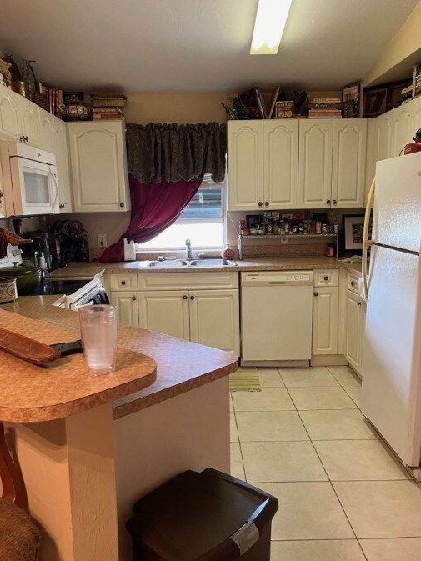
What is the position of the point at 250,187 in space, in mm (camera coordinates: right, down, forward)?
(346, -806, 3754)

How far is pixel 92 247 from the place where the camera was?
13.7 ft

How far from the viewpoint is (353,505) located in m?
2.06

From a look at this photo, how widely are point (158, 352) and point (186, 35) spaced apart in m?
2.55

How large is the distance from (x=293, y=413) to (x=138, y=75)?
2.93 meters

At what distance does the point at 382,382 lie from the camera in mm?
2469

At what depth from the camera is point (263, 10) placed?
9.26ft

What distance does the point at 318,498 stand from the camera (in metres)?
2.11

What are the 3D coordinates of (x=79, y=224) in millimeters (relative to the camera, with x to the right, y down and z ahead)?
(-1236, -527, 4103)

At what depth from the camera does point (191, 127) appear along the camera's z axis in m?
3.88

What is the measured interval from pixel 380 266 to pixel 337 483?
1.20 m

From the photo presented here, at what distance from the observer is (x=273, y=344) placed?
371 cm

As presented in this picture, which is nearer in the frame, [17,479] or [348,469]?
[17,479]

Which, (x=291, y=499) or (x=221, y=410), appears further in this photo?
(x=291, y=499)

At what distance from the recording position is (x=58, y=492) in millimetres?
939

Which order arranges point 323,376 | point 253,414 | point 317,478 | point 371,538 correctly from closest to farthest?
point 371,538 < point 317,478 < point 253,414 < point 323,376

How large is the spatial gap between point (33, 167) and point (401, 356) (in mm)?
2414

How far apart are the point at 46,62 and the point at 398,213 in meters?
2.81

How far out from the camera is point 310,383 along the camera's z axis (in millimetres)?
3477

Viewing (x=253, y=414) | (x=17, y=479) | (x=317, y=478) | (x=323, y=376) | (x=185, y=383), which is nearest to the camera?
(x=17, y=479)

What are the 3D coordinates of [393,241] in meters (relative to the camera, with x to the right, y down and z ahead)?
(0.98, -0.21, 2.32)

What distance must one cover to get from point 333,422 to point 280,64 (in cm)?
276

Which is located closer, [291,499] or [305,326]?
[291,499]
